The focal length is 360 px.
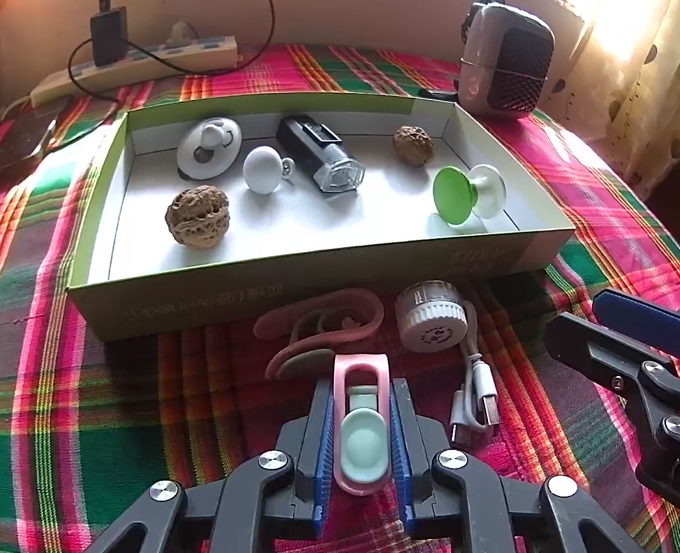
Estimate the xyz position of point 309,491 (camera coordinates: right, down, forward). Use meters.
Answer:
(-0.007, 0.047, 0.069)

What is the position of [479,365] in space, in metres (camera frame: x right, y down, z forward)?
(0.053, 0.034, 0.127)

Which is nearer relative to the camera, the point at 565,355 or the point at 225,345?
the point at 565,355

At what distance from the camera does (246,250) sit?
0.17 metres

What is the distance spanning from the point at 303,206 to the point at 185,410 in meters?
0.12

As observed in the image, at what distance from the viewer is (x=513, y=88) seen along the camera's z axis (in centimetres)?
31.0

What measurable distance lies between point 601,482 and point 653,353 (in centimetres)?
7.6

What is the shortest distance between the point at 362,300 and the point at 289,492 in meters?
0.08

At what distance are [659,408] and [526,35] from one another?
0.36 meters

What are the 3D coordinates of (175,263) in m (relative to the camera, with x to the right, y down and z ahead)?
(-0.076, -0.007, 0.154)

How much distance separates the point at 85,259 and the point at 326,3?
0.49 meters

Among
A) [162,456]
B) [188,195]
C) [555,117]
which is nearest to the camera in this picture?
[162,456]

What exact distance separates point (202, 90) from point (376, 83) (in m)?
0.19

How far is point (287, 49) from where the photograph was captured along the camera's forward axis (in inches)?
16.39

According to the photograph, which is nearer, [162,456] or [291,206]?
[162,456]

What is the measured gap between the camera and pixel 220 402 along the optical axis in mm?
119

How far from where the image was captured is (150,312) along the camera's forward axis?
0.391ft

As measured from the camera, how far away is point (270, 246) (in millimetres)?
170

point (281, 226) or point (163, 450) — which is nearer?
point (163, 450)

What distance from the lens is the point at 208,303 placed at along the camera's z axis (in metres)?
0.13

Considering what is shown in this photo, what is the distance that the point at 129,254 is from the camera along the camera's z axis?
0.15m

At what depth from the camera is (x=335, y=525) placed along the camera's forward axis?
97 mm

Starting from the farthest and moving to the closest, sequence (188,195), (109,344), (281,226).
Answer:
1. (281,226)
2. (188,195)
3. (109,344)
